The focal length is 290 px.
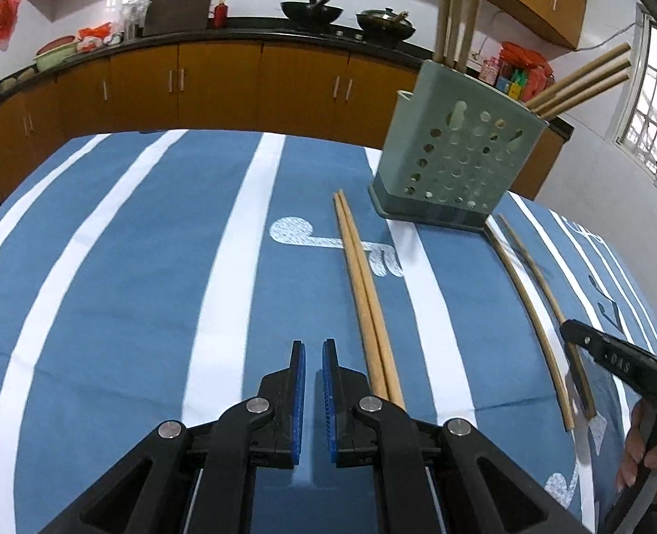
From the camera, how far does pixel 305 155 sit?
0.307 m

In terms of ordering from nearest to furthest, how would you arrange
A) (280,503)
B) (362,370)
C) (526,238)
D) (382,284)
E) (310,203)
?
(280,503)
(362,370)
(382,284)
(310,203)
(526,238)

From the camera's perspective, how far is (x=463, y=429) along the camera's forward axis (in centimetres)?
6.1

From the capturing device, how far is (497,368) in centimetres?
16.3

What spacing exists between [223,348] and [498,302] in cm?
21.1

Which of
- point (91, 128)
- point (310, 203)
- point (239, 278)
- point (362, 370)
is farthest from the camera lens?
point (91, 128)

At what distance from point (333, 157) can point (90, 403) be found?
0.322m

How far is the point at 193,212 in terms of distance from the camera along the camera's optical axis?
206mm

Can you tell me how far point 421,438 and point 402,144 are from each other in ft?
0.687

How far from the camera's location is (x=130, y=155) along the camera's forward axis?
251 millimetres

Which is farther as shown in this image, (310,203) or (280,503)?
(310,203)

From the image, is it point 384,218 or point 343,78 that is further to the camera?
point 343,78

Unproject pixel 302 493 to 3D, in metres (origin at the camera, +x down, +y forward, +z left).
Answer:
(0.100, 0.097, 0.010)

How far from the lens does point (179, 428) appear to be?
5.8cm

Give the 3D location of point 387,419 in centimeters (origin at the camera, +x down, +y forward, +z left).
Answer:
(4.1, 6.8, -1.6)

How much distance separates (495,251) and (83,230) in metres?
0.385

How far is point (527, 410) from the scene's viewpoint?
0.469 ft

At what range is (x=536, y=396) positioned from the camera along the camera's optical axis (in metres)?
0.152

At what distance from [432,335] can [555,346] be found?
140 millimetres

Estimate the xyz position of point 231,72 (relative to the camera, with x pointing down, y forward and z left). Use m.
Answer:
(-0.862, 0.989, 0.409)

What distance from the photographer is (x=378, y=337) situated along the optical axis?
0.158 m

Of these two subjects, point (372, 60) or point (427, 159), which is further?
point (372, 60)

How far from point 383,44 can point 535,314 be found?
154.1cm
